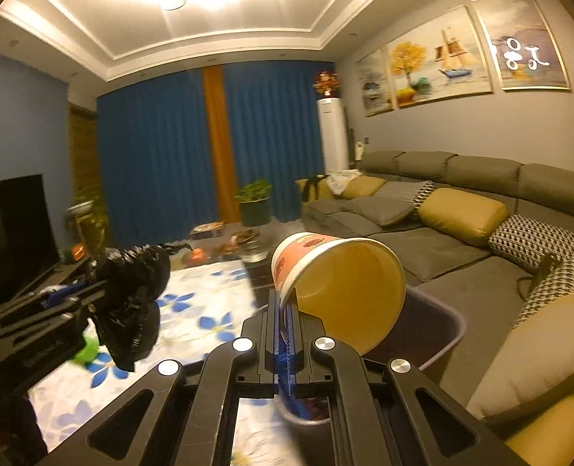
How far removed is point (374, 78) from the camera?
239.1cm

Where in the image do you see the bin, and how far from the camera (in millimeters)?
[440,335], 251 millimeters

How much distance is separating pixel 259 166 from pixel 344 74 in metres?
1.93

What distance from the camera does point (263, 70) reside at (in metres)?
2.97

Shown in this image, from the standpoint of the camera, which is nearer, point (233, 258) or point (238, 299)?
point (238, 299)

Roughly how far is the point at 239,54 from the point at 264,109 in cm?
90.4

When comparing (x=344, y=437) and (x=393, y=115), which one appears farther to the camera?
(x=393, y=115)

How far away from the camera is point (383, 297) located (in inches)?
5.59

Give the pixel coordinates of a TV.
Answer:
[8, 233]

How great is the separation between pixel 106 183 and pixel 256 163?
227.7 cm

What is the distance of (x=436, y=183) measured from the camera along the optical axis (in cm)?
167.5

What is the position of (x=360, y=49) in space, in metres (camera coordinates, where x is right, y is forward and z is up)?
(0.986, 2.438, 2.436)

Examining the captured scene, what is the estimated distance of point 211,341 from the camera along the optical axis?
0.36 meters

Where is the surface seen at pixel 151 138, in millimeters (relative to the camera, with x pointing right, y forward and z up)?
(-1878, 2823, 1335)

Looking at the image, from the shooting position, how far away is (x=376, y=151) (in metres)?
2.67

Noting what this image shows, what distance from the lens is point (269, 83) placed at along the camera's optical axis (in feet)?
9.99

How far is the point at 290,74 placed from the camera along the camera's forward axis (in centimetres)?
307.2

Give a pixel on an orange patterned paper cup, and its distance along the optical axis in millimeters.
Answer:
(342, 288), 164 millimeters

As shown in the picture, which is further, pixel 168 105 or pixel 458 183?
pixel 168 105

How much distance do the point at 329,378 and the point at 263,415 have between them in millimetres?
227
